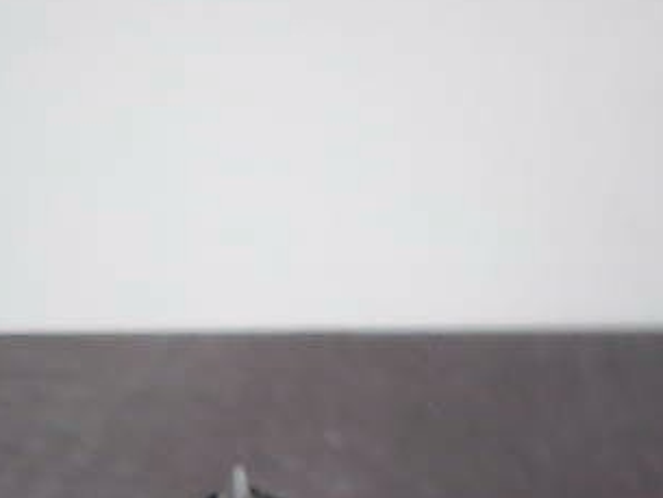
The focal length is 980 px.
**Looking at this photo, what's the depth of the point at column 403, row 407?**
662 mm

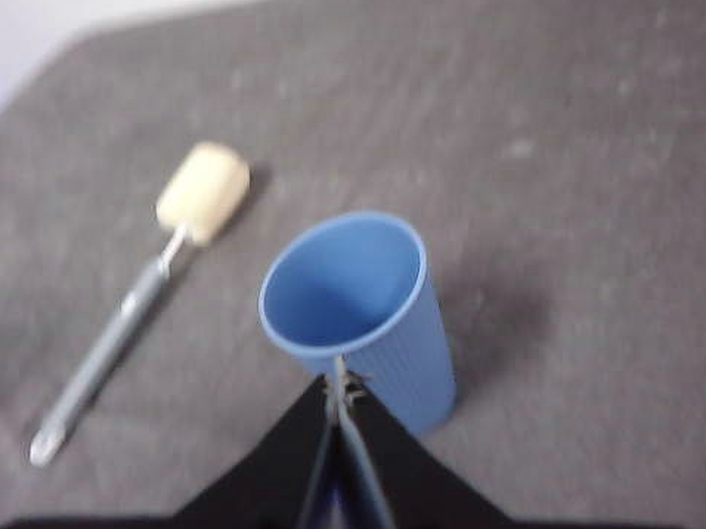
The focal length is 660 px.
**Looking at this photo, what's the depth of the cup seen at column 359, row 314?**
375 mm

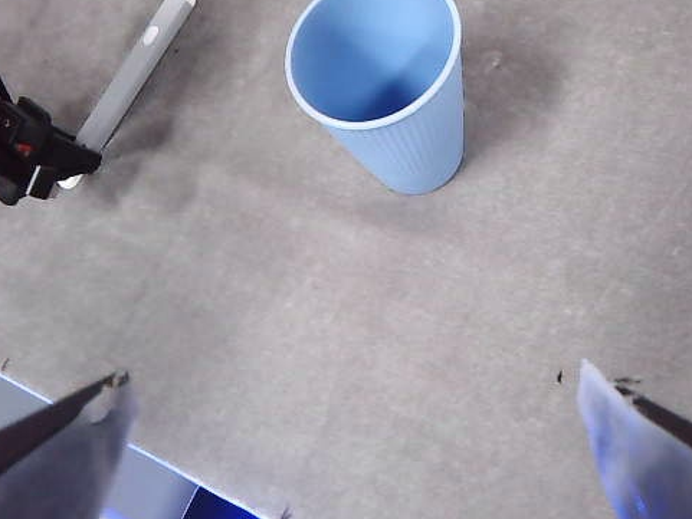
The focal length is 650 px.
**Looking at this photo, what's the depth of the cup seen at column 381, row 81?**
371 mm

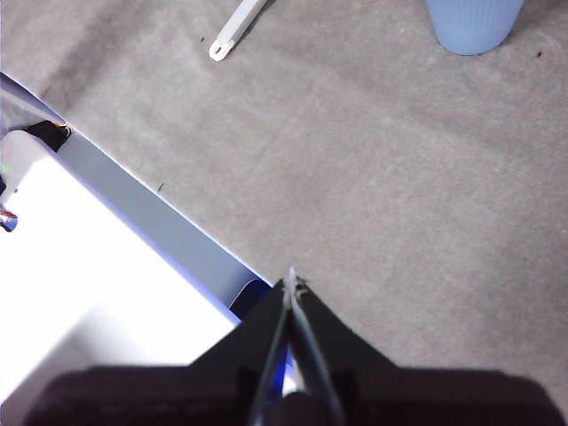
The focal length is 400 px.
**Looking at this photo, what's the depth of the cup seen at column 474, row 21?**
266 mm

